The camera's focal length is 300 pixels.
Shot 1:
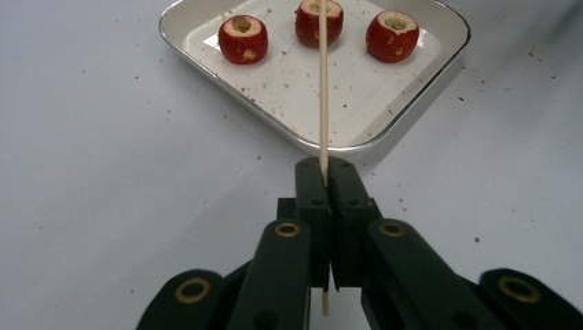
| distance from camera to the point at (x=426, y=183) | 15 cm |
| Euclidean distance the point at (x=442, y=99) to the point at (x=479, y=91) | 3 cm |
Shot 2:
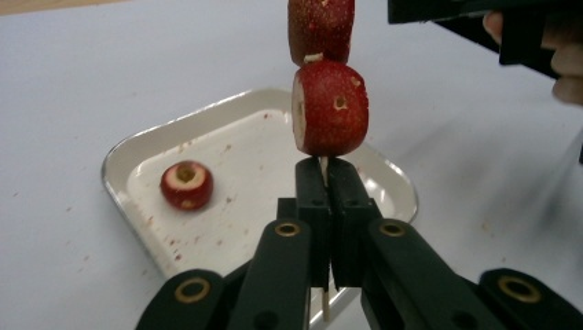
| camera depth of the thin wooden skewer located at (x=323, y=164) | 9 cm |
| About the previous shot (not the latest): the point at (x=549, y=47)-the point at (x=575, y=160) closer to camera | the point at (x=575, y=160) |
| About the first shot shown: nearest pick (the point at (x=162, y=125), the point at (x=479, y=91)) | the point at (x=162, y=125) |
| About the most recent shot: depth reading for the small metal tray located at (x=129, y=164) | 18 cm |
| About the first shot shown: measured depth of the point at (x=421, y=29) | 21 cm |
